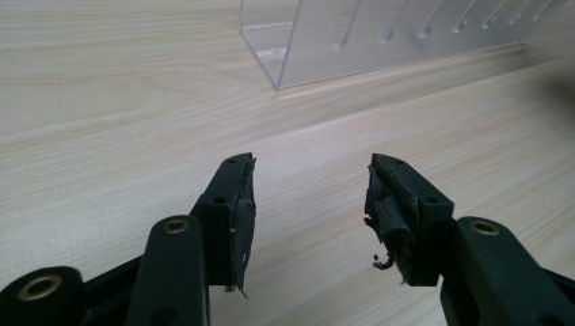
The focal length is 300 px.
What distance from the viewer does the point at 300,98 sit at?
196 mm

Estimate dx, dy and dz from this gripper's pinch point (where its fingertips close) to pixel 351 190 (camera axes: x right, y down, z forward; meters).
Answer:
(0.026, 0.008, 0.052)

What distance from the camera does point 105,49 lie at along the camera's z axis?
18.3 centimetres

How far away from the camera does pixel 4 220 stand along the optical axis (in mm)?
121

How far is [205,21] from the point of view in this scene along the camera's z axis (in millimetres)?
219

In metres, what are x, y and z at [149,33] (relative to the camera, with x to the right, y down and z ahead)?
(-0.094, -0.089, 0.199)

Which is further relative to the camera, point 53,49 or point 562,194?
point 562,194

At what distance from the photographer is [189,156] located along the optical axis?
155 millimetres

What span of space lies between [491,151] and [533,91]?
11.3cm

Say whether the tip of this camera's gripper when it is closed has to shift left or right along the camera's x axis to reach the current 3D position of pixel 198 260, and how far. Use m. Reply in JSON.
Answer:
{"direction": "left", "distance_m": 0.027}

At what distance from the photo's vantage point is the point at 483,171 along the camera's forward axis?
19.7cm

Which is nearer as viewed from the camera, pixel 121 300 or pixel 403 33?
pixel 121 300

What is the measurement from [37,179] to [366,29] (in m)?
0.191

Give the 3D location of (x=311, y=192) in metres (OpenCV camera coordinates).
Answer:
(0.013, 0.016, 0.159)

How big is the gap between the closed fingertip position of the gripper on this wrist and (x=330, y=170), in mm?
58

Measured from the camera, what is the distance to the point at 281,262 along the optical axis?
135 millimetres

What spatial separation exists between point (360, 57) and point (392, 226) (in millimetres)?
154

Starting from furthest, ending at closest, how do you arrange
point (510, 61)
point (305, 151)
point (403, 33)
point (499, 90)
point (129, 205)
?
point (510, 61) > point (499, 90) > point (403, 33) > point (305, 151) > point (129, 205)

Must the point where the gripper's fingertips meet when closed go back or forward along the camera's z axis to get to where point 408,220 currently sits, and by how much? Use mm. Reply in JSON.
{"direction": "back", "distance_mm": 36}

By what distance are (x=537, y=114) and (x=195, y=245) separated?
0.994 feet

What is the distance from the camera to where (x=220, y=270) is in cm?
7.7

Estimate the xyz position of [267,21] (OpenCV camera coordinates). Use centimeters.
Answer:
(-1.5, -11.0, 22.7)

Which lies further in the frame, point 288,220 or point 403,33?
point 403,33

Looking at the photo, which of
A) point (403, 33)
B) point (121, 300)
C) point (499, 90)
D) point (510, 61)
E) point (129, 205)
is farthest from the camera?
point (510, 61)

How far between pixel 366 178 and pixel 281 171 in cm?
5.1

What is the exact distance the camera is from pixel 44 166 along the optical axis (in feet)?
0.446

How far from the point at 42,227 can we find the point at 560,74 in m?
0.434
